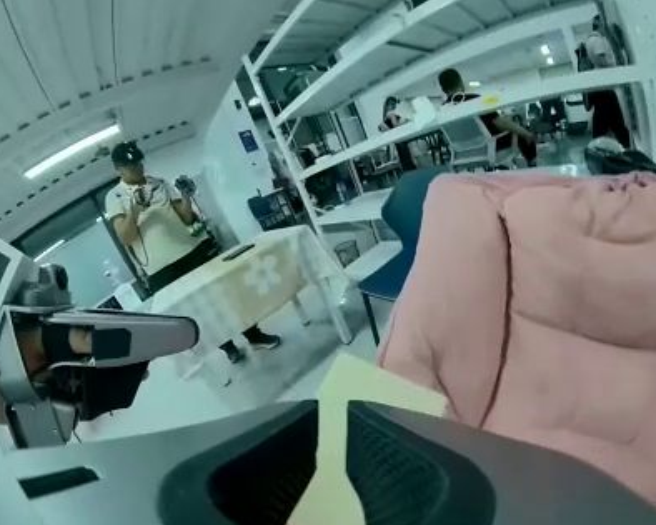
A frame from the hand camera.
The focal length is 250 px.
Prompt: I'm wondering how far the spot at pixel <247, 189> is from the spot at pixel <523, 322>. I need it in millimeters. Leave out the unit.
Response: 4960

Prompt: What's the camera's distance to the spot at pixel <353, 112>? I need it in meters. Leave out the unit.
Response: 6.225

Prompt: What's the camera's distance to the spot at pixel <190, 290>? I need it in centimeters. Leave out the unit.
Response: 96.0

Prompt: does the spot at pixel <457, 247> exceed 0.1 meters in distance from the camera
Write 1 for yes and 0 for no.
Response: 1

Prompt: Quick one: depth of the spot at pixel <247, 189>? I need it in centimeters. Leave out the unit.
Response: 465.6

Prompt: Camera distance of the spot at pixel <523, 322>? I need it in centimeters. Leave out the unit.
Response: 30.1

